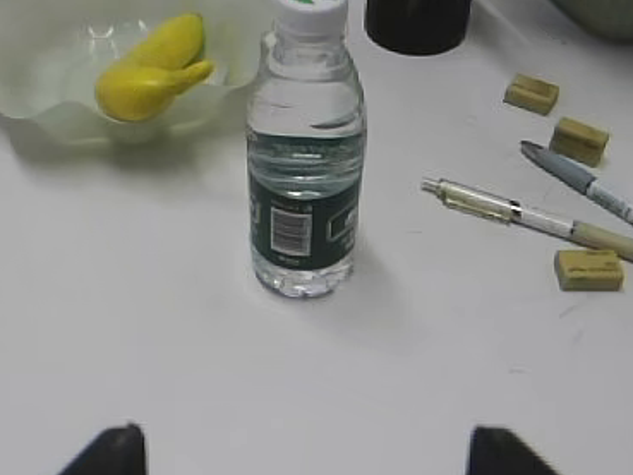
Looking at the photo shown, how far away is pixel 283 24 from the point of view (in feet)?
1.19

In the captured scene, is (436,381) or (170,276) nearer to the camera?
(436,381)

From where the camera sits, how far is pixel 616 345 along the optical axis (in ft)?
1.48

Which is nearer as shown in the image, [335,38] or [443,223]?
[335,38]

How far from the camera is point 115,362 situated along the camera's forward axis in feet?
1.41

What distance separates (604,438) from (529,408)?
0.04 m

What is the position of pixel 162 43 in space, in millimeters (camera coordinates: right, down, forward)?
(-104, -131, 570)

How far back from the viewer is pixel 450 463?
0.40 metres

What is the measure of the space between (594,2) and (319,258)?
33.5 centimetres

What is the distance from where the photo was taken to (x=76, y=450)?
394 millimetres

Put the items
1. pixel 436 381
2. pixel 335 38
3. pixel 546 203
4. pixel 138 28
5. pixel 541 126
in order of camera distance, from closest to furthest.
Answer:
pixel 335 38
pixel 436 381
pixel 546 203
pixel 541 126
pixel 138 28

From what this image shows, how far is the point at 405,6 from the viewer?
60.9 cm

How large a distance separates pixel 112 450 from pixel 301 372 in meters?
0.33

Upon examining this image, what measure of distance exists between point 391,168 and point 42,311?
23.2cm

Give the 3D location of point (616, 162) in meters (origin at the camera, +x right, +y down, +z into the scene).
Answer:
(0.193, -0.048, 0.554)

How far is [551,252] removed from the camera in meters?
0.50

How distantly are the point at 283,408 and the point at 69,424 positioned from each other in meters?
0.10

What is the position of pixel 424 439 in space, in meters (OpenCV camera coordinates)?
(0.052, 0.098, 0.406)

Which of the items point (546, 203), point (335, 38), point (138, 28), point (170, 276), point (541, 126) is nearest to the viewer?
point (335, 38)

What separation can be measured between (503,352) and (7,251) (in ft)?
0.93

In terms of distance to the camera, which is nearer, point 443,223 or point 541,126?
point 443,223

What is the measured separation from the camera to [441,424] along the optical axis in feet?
1.35

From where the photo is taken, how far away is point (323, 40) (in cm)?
36.4
